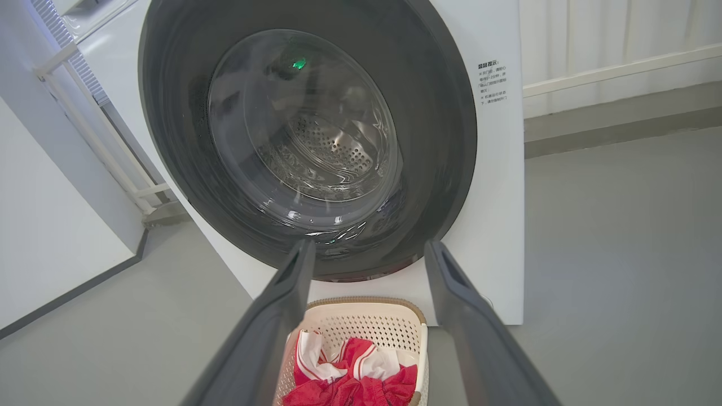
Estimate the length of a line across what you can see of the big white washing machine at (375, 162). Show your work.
Physical span ≈ 57.3 cm
Edge pixels: (153, 162), (523, 162)
Span in pixels = 523 - 153 = 370 px
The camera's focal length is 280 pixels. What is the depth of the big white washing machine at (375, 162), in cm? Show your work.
Depth = focal length * physical span / span in pixels = 280 * 57.3 / 370 = 43.4 cm
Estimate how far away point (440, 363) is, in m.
0.518
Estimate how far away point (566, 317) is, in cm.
51.4
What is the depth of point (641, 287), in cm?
51.1
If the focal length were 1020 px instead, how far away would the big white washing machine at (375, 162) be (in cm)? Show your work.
Depth = focal length * physical span / span in pixels = 1020 * 57.3 / 370 = 158.0 cm
